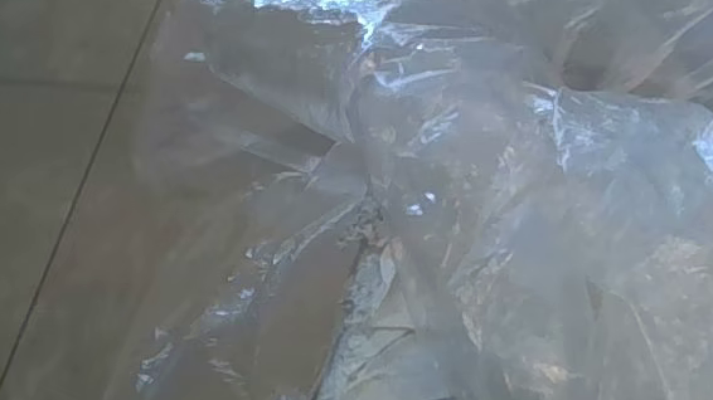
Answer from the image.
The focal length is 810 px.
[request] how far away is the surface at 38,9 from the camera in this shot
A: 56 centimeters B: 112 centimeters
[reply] B
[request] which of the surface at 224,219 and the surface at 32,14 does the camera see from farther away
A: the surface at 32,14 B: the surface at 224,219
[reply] A
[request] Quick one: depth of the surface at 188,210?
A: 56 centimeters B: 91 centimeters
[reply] B
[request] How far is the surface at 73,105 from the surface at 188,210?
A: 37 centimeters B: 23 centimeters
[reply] B
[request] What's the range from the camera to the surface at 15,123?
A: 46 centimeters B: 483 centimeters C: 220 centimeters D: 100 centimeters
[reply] D
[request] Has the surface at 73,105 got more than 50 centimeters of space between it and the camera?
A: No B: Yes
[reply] B
